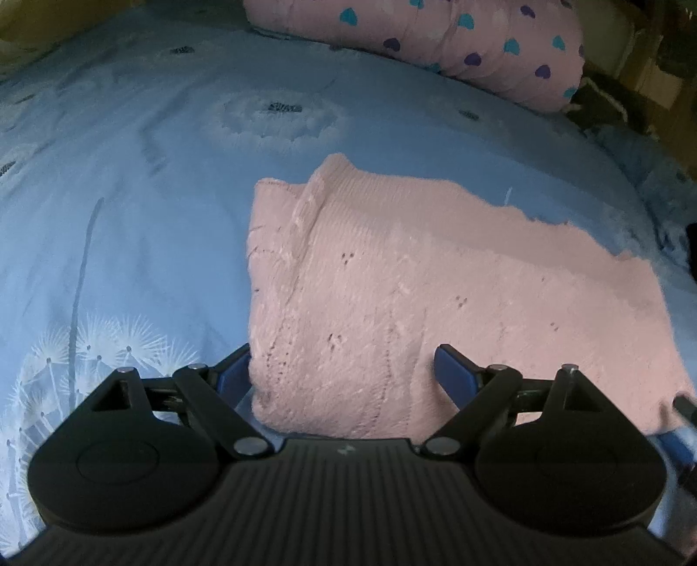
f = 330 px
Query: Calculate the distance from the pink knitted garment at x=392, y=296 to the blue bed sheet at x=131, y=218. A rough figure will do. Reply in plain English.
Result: Looks like 200 millimetres.
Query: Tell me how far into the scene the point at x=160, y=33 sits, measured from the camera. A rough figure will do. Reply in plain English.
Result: 561 millimetres or so.
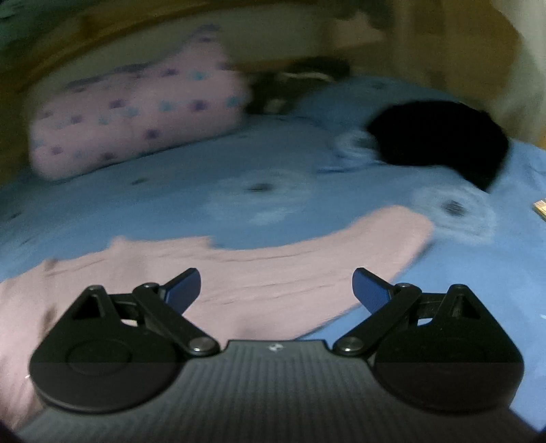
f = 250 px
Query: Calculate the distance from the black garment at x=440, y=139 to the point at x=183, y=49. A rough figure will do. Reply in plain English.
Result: Looks like 819 millimetres.
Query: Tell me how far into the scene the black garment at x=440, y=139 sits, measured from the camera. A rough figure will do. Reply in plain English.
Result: 392 millimetres or so.
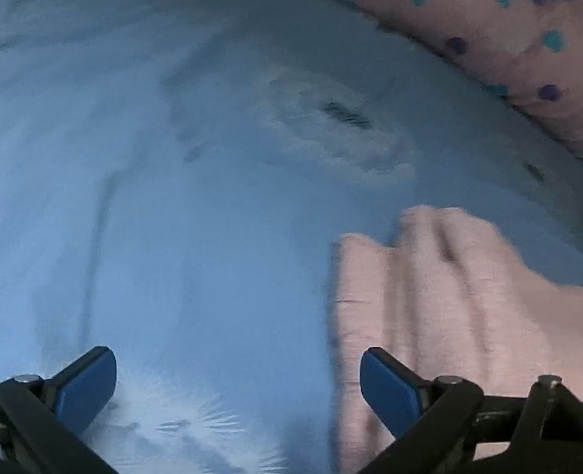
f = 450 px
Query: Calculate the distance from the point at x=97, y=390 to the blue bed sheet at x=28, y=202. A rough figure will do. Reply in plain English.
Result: Looks like 141 millimetres.
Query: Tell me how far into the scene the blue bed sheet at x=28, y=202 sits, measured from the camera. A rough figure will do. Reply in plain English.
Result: 212 millimetres or so.
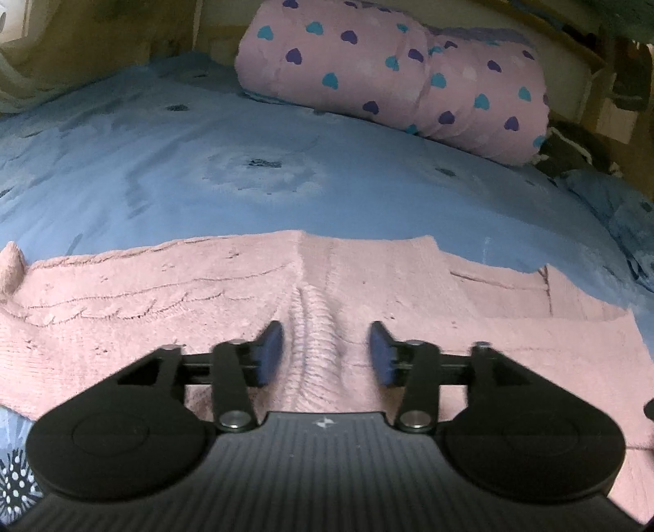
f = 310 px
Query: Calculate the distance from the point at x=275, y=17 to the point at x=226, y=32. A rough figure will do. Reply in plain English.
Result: Looks like 699 millimetres.
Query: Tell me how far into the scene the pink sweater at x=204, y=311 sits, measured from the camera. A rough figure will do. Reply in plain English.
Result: 171 millimetres or so.
